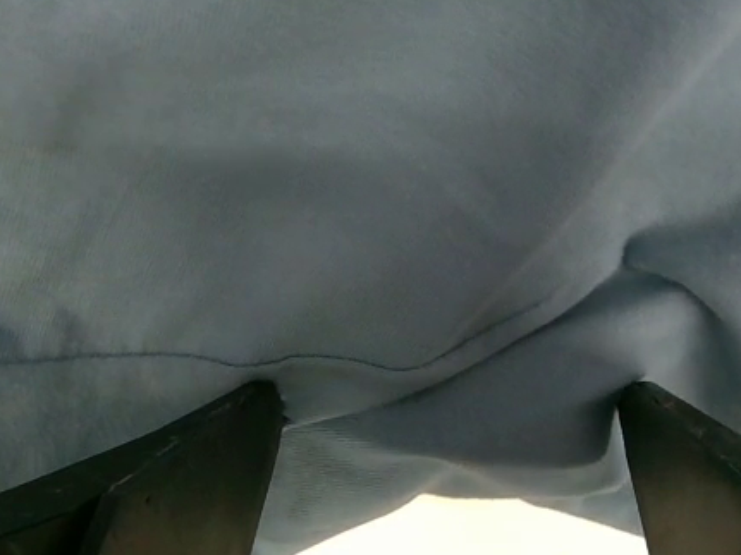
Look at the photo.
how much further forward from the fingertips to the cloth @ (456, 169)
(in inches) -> 0.6 in
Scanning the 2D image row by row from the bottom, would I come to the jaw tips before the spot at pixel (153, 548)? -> no
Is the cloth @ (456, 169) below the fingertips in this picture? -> no
